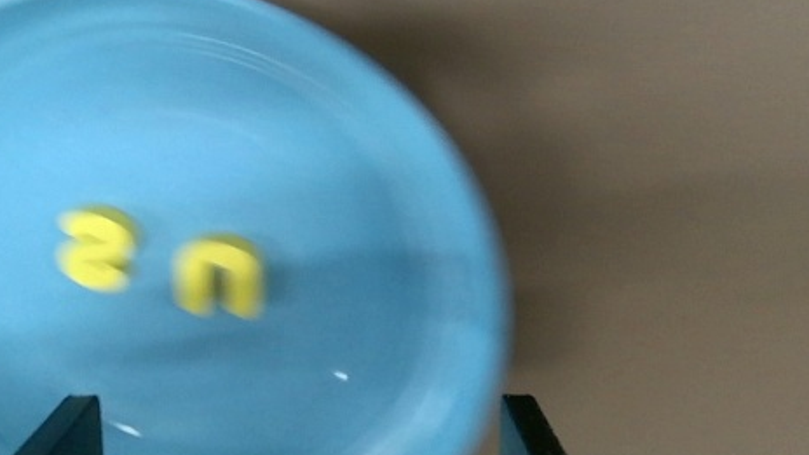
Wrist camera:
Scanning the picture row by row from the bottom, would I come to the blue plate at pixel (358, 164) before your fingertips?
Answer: No
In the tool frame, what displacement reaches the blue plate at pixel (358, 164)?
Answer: Right: 14 millimeters, up: 57 millimeters and forward: 29 millimeters
